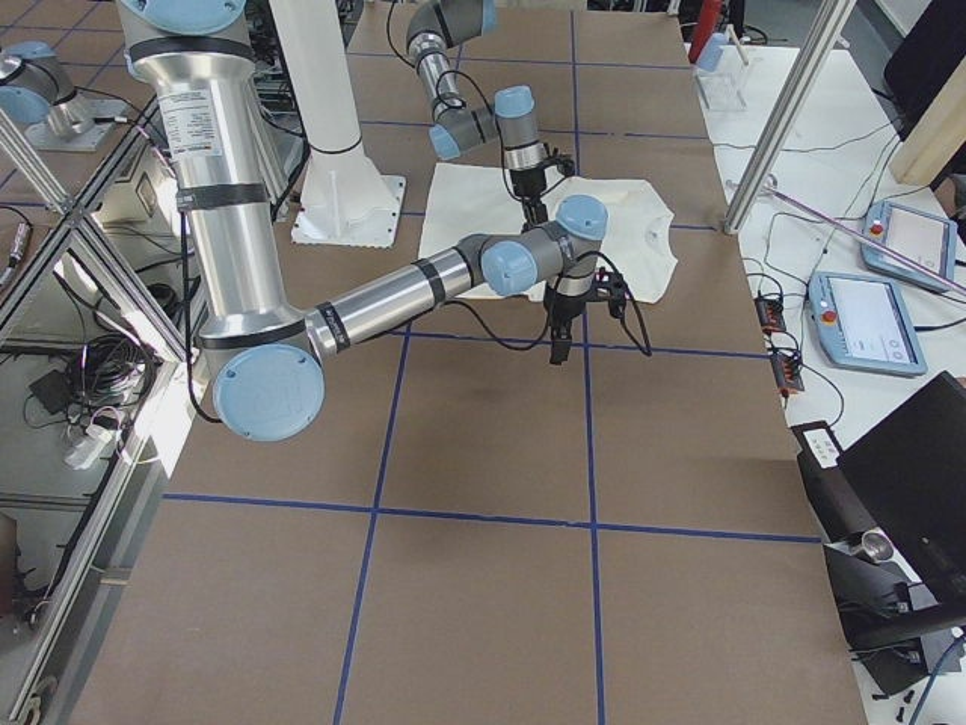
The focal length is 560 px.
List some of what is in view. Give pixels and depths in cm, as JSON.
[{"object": "clear acrylic rack", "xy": [725, 88], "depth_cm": 197.6}, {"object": "blue plastic cup", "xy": [708, 59], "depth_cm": 197.8}, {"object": "red cylinder canister", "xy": [707, 21], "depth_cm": 200.7}, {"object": "aluminium frame post", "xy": [827, 24], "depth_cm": 101.6}, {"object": "black laptop", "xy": [906, 479], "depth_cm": 88.0}]
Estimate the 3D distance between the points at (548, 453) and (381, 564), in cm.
36.8
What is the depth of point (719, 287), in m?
1.330
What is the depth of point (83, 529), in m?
1.705
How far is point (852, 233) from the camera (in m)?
1.558
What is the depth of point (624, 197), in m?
1.503
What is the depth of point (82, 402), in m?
1.900
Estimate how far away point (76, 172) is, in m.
1.606
